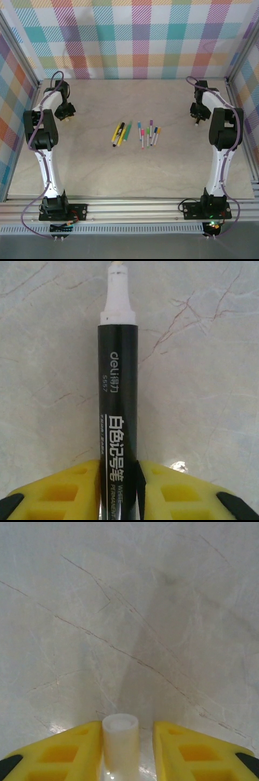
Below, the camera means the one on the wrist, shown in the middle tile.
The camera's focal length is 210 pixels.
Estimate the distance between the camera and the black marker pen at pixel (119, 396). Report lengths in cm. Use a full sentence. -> The black marker pen at pixel (119, 396) appears at a camera distance of 7.2 cm.
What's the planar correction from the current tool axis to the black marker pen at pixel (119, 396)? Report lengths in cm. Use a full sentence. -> Relative to where the gripper currently aims, the black marker pen at pixel (119, 396) lies 0.1 cm to the left and 3.9 cm up.
